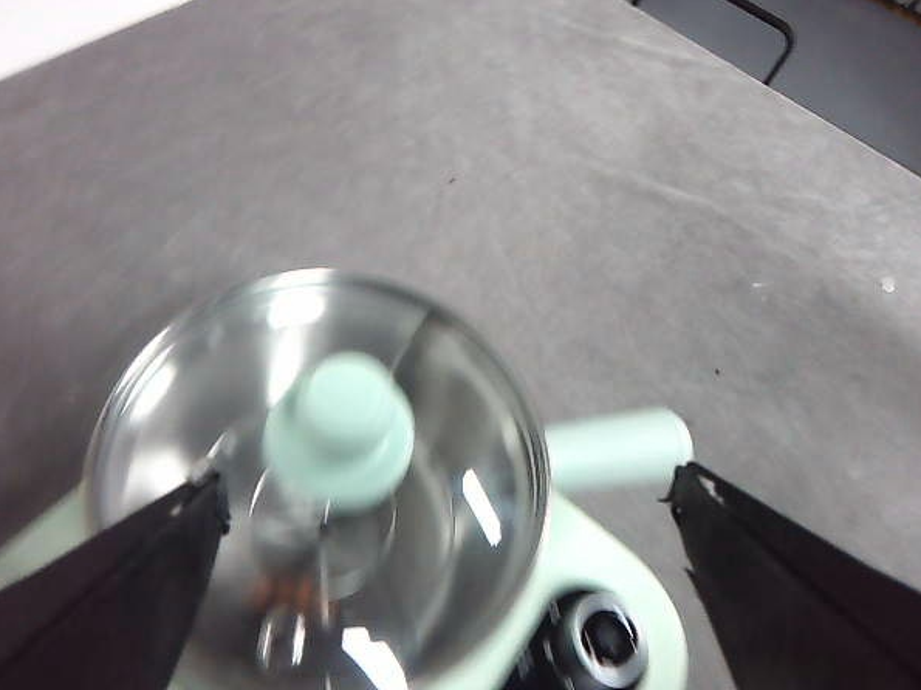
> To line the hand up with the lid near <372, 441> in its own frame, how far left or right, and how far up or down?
left: 26 mm / down: 43 mm
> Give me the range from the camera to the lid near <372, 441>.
about 221 mm
